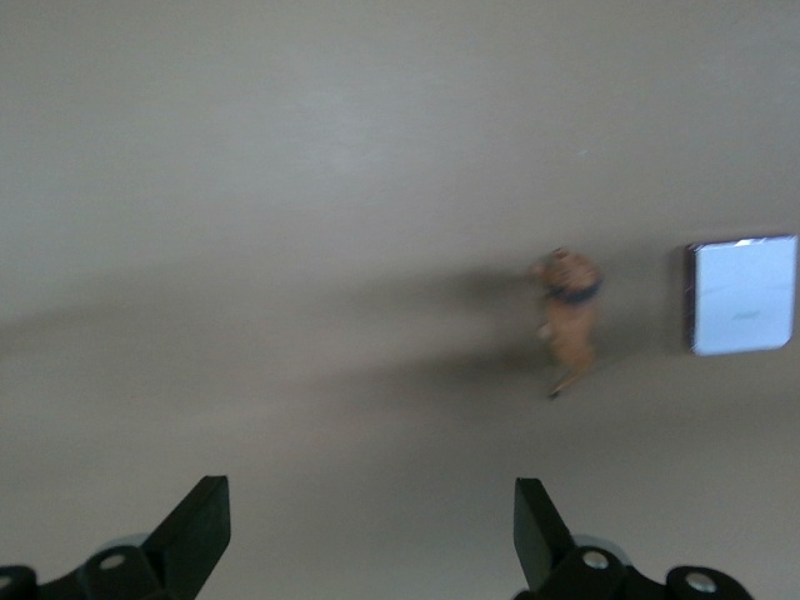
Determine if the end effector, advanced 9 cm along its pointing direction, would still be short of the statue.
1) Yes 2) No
1) Yes
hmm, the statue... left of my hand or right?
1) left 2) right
2) right
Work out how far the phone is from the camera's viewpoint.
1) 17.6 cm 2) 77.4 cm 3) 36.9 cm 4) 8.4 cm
3) 36.9 cm
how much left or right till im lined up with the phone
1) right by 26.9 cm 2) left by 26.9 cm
1) right by 26.9 cm
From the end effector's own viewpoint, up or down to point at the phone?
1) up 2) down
1) up
